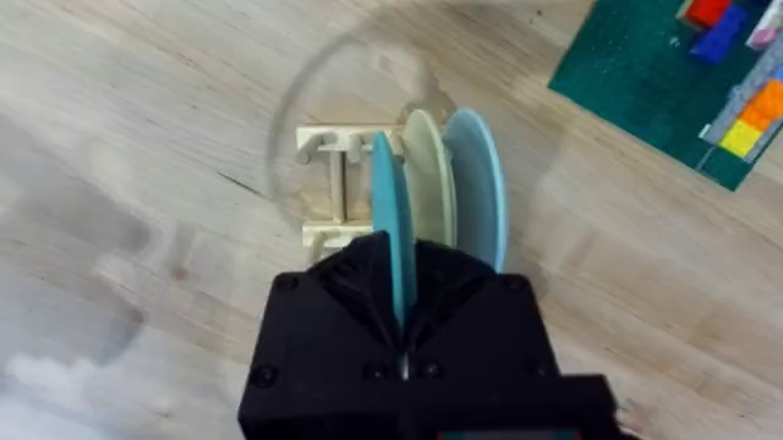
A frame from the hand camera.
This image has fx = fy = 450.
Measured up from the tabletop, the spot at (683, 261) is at 0.0 centimeters.
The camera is 30.6 centimeters above the tabletop.
